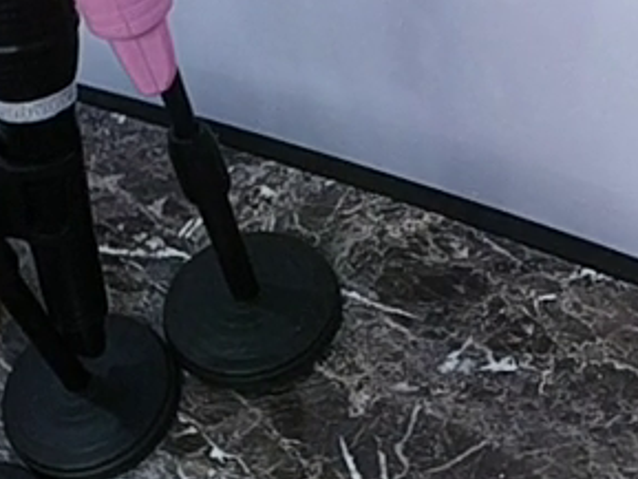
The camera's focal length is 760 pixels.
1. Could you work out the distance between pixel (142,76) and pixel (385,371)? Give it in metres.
0.229 metres
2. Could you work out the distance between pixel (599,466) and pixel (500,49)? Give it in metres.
0.233 metres
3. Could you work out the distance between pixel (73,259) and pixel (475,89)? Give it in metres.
0.252 metres
